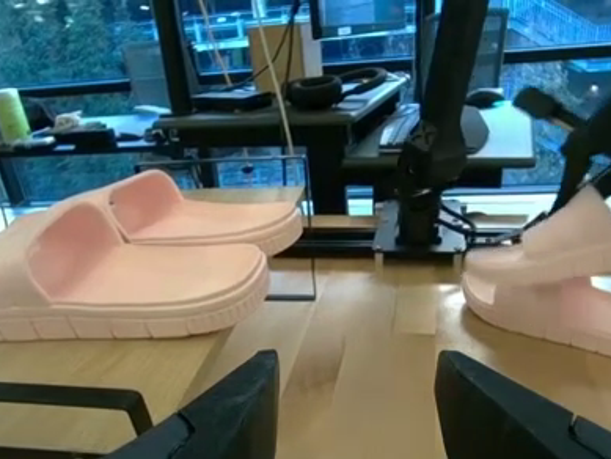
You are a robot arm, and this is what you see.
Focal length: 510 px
the pink slide near column 52, row 282 distance along gripper axis: 20.2 cm.
left or right the pink slide near column 52, row 282: Left.
